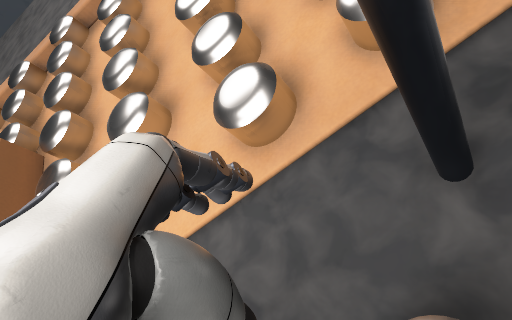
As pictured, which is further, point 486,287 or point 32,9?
point 32,9

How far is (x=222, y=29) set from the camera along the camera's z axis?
0.466m

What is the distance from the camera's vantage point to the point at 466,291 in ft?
0.865

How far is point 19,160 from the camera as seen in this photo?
0.699 m

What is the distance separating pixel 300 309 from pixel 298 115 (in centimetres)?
20.6

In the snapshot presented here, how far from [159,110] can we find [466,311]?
0.443 m

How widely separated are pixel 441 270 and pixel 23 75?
102.6 centimetres

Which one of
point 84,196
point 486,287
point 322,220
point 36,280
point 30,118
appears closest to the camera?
point 36,280

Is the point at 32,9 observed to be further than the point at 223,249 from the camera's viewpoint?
Yes

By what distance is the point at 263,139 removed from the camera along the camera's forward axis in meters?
0.410

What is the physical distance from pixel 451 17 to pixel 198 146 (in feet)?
1.073

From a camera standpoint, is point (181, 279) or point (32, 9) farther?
point (32, 9)

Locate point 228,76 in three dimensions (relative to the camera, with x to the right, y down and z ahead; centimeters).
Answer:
(-3.2, -9.8, 42.0)

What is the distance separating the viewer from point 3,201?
0.619 metres

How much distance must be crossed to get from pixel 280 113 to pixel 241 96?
4.7cm

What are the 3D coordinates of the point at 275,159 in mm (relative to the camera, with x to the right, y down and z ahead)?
(22, -1, 404)

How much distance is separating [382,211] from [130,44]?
56.6cm

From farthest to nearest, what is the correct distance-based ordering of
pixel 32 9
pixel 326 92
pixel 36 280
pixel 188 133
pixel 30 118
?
pixel 32 9, pixel 30 118, pixel 188 133, pixel 326 92, pixel 36 280

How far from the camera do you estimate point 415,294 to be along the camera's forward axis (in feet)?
0.923

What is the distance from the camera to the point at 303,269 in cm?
34.2

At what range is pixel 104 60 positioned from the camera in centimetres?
79.4

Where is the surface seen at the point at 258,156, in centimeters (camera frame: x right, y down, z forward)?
(0.3, -0.4, 42.0)

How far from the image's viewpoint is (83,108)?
74.5 cm
